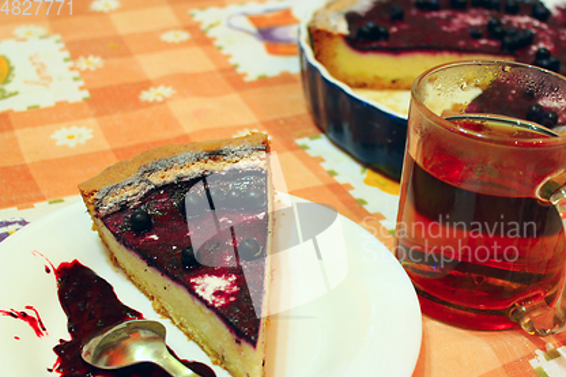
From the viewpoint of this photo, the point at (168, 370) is 29.6 centimetres away.
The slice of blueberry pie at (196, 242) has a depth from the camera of 34.2 centimetres.
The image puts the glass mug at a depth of 30.6 centimetres.
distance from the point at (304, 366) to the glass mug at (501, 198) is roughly 9.7 centimetres
